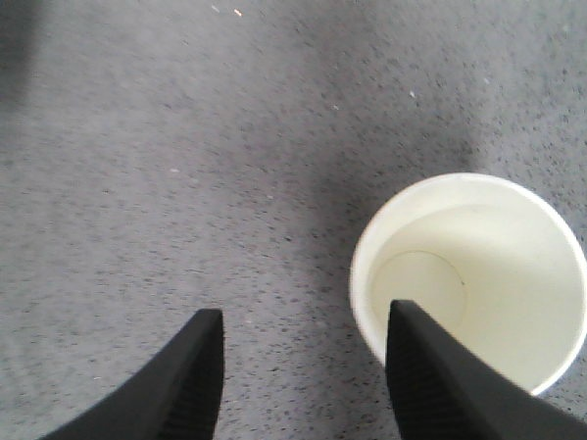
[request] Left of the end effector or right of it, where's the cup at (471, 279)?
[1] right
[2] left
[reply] [1] right
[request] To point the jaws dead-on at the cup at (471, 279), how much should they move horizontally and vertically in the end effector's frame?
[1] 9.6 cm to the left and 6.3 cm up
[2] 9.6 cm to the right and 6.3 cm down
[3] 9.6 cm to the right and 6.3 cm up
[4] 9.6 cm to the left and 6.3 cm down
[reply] [2] 9.6 cm to the right and 6.3 cm down
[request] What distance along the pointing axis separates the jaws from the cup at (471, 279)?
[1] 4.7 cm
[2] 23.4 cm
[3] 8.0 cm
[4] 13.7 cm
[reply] [4] 13.7 cm
